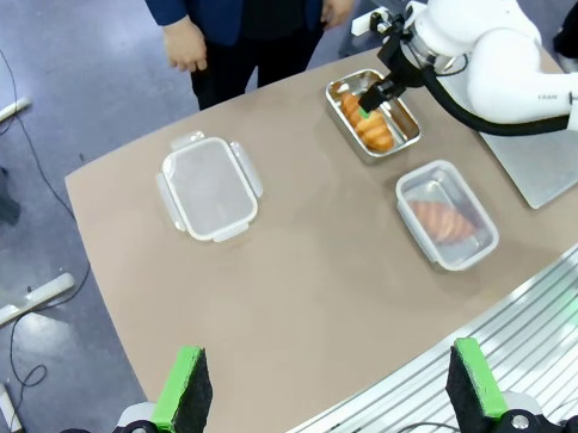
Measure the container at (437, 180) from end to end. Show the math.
Actual span: about 19.7 cm
Opposite edges: (415, 169), (474, 263)
Span in the image = sqrt((474 - 415)^2 + (263 - 169)^2) = 111 px
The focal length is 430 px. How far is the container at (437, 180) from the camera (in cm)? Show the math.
Distance from the camera = focal length * actual span / span in the image = 430 * 19.7 / 111 = 76.3 cm
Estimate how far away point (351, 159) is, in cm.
81.3
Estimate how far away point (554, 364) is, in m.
0.869
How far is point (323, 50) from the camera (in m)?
2.025
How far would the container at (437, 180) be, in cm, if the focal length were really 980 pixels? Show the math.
Distance from the camera = focal length * actual span / span in the image = 980 * 19.7 / 111 = 173.9 cm
